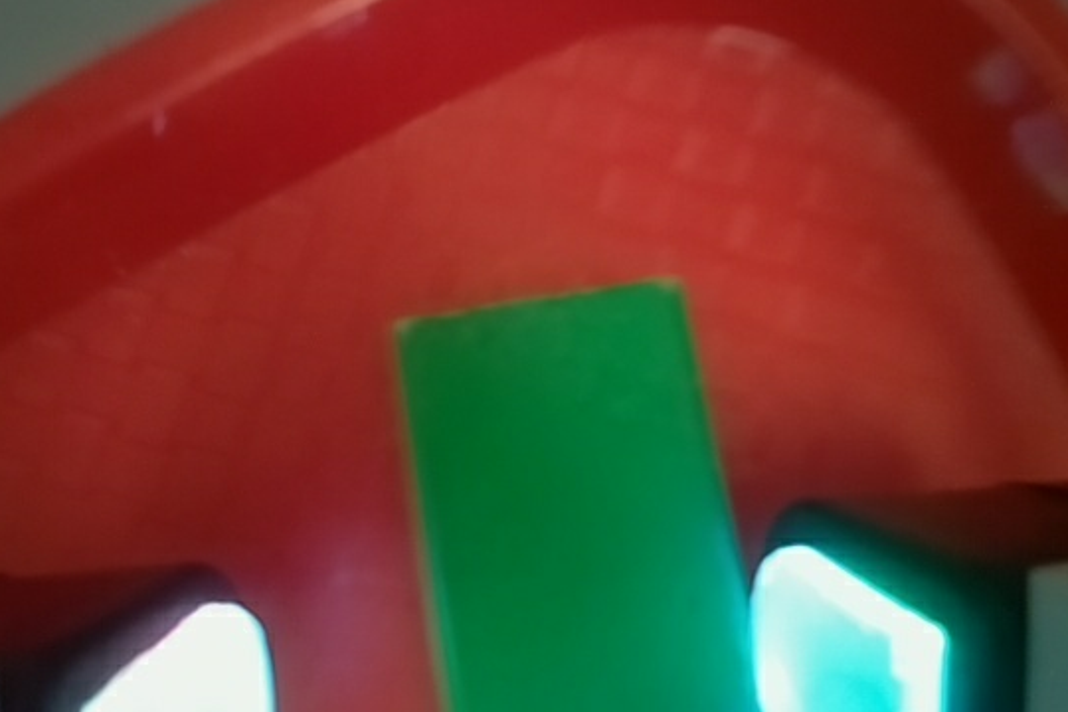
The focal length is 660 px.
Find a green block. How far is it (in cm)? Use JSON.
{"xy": [580, 540], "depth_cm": 5.9}
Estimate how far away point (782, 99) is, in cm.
8.0
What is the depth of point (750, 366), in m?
0.07
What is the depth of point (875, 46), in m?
0.08
